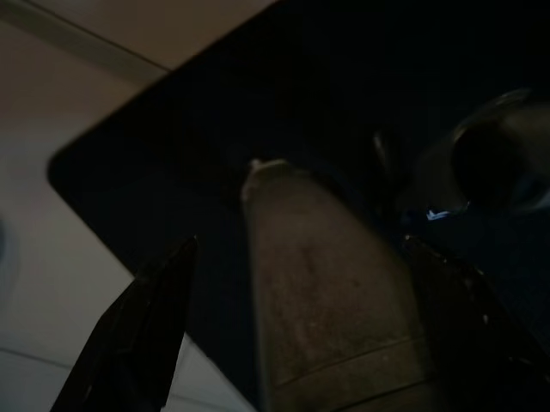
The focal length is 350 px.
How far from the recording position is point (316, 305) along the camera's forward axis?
0.361 ft

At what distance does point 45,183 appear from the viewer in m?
0.593

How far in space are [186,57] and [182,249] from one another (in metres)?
0.593

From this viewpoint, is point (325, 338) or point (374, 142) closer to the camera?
point (325, 338)

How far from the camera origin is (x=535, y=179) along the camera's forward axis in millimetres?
270

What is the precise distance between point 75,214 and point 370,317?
631 mm

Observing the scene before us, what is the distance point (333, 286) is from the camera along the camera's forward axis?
0.115 m

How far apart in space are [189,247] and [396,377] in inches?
2.61

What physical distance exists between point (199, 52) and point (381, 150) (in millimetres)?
376

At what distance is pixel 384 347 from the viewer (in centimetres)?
9.5

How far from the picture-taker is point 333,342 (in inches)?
3.91

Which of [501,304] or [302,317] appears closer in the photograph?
[501,304]

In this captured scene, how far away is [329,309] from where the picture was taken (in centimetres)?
10.8

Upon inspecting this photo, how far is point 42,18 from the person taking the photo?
0.556 m

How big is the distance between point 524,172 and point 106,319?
312 mm

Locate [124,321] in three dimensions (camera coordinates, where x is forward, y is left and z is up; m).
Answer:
(0.071, 0.031, -0.024)

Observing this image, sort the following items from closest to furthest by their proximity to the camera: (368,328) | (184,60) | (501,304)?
(501,304), (368,328), (184,60)

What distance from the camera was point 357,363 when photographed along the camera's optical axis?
0.093 meters

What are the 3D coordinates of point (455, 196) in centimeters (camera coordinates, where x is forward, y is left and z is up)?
(36.1, -18.4, 0.9)

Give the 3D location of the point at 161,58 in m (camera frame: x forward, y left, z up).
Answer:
(0.603, 0.202, 0.253)

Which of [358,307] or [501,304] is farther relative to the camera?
[358,307]

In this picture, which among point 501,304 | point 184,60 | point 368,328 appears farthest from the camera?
point 184,60
